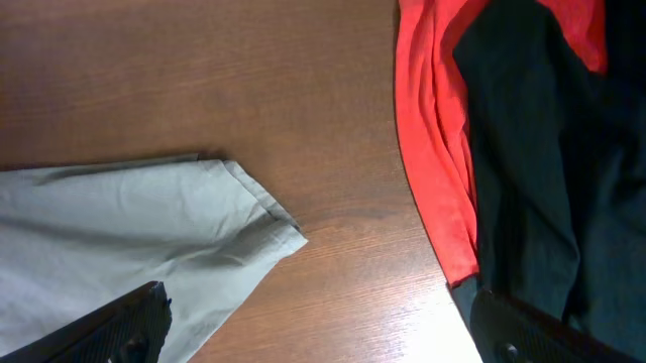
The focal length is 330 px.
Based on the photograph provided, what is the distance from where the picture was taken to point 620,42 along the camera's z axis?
1.104 ft

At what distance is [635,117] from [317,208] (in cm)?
31.9

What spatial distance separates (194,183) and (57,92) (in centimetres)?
17.1

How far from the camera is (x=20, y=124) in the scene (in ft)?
1.09

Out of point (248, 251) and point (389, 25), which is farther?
point (389, 25)

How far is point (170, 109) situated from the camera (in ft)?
1.13

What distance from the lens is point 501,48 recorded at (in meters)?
0.33

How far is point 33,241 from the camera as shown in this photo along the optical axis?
12.78 inches

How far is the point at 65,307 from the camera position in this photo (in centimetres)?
32.2

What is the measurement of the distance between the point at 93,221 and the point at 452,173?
377mm

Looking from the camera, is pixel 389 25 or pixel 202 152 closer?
pixel 202 152

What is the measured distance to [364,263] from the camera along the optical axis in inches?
13.66

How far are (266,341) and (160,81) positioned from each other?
0.29 m

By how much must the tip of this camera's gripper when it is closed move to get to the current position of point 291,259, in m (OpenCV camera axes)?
(-0.030, 0.048, 0.247)

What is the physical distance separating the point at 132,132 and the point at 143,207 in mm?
79

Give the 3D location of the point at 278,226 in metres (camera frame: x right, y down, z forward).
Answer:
(-0.044, 0.048, 0.342)

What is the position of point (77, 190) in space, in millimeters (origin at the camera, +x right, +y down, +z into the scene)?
(-248, 10, 331)

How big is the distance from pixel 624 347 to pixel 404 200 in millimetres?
246

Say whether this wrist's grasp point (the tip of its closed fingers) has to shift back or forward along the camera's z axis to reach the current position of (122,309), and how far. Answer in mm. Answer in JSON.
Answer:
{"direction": "back", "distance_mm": 21}

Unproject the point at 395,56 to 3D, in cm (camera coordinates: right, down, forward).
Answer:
(8.4, -13.8, 36.6)

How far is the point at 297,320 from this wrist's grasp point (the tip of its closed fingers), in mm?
268

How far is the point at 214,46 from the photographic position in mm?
352

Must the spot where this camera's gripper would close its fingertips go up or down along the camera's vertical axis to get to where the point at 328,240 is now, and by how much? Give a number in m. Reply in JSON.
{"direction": "down", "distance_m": 0.029}

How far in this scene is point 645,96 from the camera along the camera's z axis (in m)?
0.32
